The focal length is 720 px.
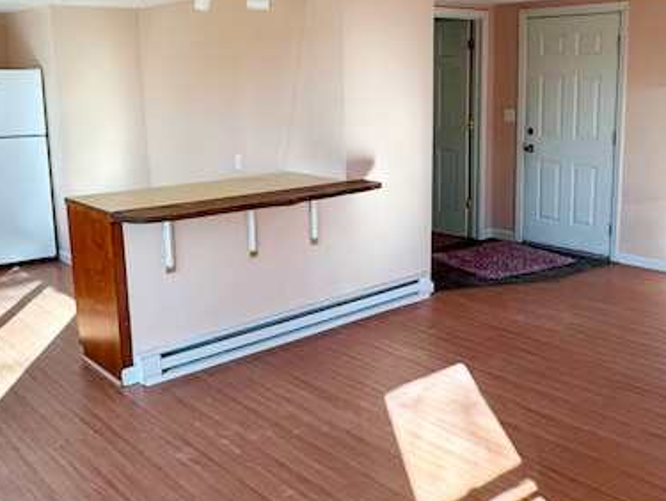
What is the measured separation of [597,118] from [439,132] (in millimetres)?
1569

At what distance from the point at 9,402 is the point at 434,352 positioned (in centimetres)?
222

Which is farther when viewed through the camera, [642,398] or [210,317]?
[210,317]

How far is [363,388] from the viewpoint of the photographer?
12.3 ft

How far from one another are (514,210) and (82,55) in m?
3.96

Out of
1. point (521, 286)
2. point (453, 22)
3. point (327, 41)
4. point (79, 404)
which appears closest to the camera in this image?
point (79, 404)

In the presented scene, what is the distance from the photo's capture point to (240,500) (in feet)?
9.26

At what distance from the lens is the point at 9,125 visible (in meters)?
6.07

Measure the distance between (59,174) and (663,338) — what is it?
4900 millimetres

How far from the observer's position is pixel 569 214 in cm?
612

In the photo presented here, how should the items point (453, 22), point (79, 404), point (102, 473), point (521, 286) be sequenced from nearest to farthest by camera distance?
point (102, 473) < point (79, 404) < point (521, 286) < point (453, 22)

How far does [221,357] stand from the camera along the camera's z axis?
417 centimetres

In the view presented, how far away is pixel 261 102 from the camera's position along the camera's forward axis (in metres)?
4.98

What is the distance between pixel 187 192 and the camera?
4.21 m

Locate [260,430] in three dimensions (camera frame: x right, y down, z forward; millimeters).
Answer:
(-323, 811, 3347)

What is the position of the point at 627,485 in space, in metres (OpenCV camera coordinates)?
(1.14, 0.91, 2.76)

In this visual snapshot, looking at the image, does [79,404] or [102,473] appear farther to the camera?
[79,404]

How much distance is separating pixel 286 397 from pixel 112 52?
382 centimetres

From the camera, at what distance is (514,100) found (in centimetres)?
631

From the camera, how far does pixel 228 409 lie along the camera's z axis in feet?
11.7

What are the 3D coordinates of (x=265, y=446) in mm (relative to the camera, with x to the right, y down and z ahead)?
(-286, 845, 3203)

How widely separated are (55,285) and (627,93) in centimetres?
471

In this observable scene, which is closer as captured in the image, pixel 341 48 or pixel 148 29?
pixel 341 48
